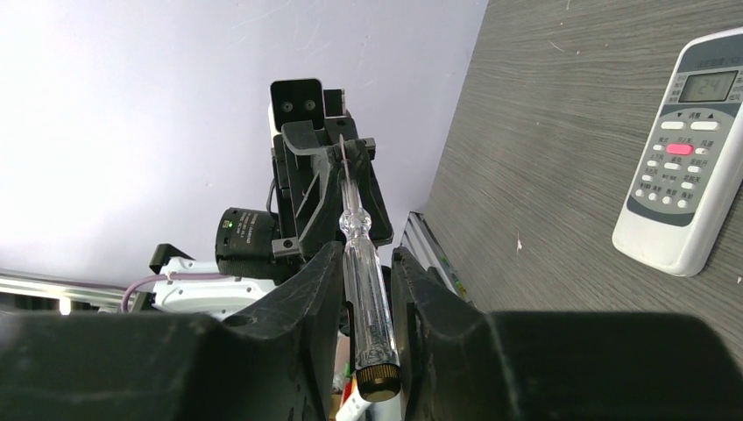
the white remote depth along approach from the fingertips: 6.0cm.
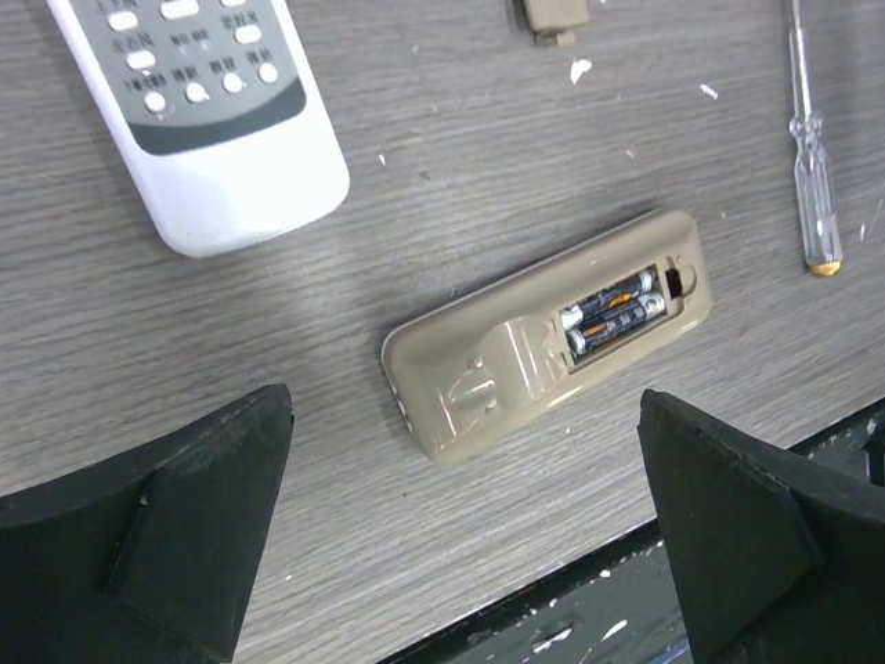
the remote control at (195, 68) depth along approach from the fingertips: 6.7cm.
